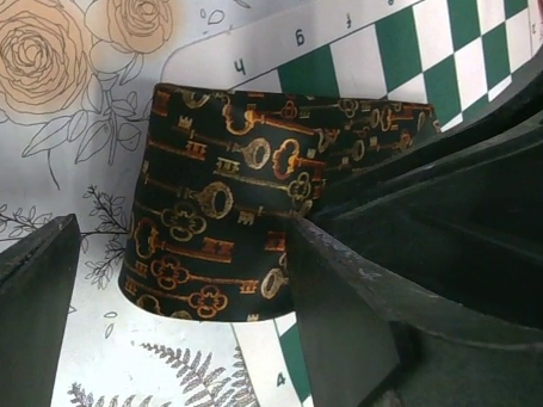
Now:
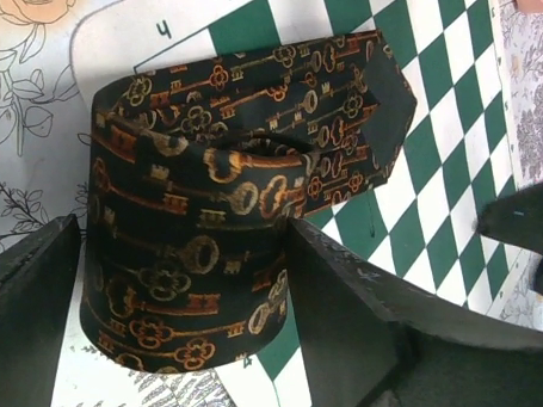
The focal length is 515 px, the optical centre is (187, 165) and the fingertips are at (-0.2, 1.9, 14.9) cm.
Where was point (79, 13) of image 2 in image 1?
[172, 47]
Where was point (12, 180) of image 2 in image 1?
[101, 185]
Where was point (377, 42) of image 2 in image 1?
[429, 115]
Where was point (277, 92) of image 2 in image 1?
[330, 133]
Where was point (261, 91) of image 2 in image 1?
[317, 129]
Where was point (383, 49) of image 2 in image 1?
[433, 123]
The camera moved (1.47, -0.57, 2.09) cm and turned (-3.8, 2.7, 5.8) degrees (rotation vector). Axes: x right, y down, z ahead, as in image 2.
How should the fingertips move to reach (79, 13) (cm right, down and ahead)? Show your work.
Match in image 1: (172, 47)
Lens distortion: small
Without the rotation = (172, 47) rotated by (3.8, -2.7, -5.8) degrees = (133, 13)
Shift in x = 133 - 79 = 54 px
Pixels from centre = 133 - 187 = -54 px
Depth = (focal length * move right - pixels from centre * move ahead) / shift = (515 * 1.47 - (-54) * 2.09) / 54 = (757.05 - (-112.86)) / 54 = 869.91 / 54 = 16.1 cm
Right of the camera = (x - centre x) * depth / focal length = (79 - 187) * 16.1 / 515 = -3.4 cm
Down from the camera = (y - centre y) * depth / focal length = (13 - 165) * 16.1 / 515 = -4.8 cm
Offset = (right, down, depth) - fingertips = (-3.4, -4.8, 16.1) - (-0.2, 1.9, 14.9) = (-3.2, -6.7, 1.2) cm
Is that point where the fingertips would close? no
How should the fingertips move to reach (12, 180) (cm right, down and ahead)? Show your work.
Match in image 1: (101, 185)
Lens distortion: small
Without the rotation = (101, 185) rotated by (3.8, -2.7, -5.8) degrees = (77, 161)
Shift in x = 77 - 12 = 65 px
Pixels from centre = 77 - 187 = -110 px
Depth = (focal length * move right - pixels from centre * move ahead) / shift = (515 * 1.47 - (-110) * 2.09) / 65 = (757.05 - (-229.9)) / 65 = 986.95 / 65 = 15.2 cm
Right of the camera = (x - centre x) * depth / focal length = (12 - 187) * 15.2 / 515 = -5.2 cm
Down from the camera = (y - centre y) * depth / focal length = (180 - 165) * 15.2 / 515 = 0.4 cm
Offset = (right, down, depth) - fingertips = (-5.2, 0.4, 15.2) - (-0.2, 1.9, 14.9) = (-5.0, -1.5, 0.3) cm
Is that point where the fingertips would close? maybe
